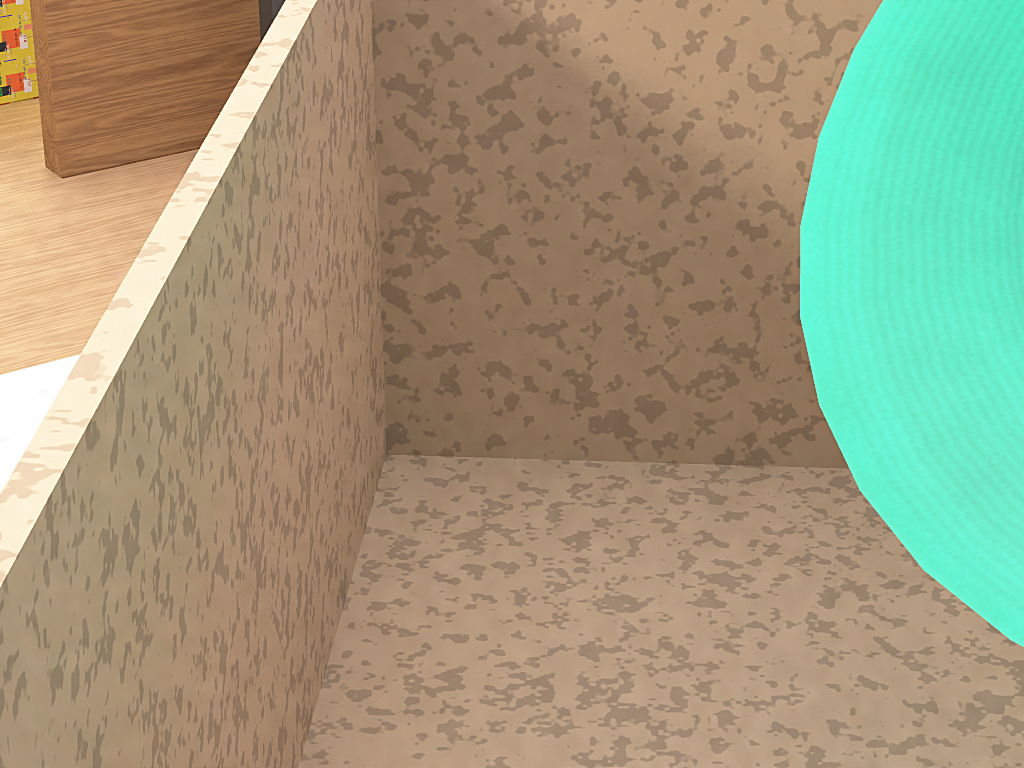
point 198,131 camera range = 3312 mm
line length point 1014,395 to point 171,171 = 2991 mm
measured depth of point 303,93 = 391 mm
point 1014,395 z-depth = 316 mm
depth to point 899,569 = 464 mm
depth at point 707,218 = 481 mm
